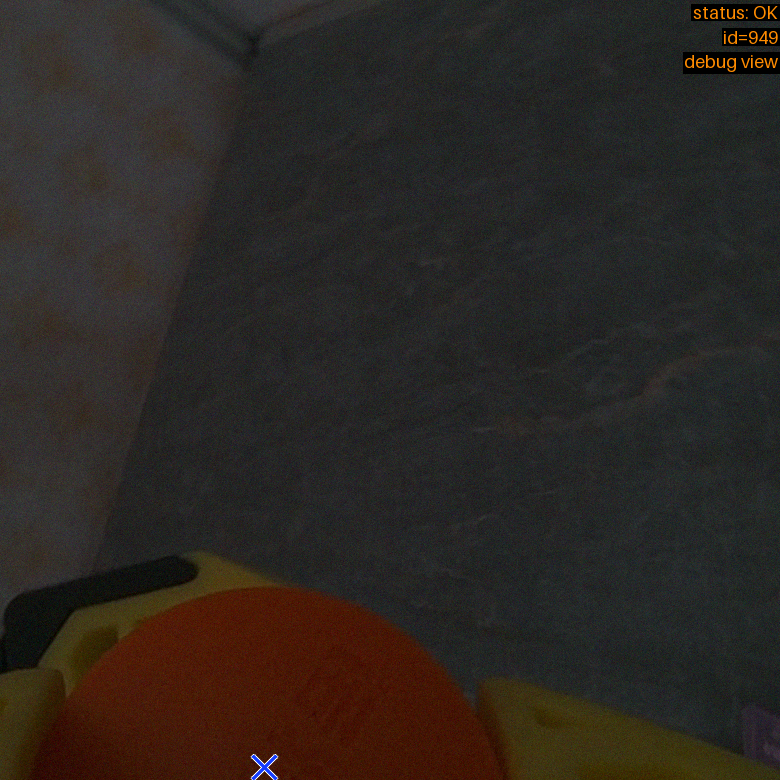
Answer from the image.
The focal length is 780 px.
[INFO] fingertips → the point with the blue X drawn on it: 1.9 centimetres
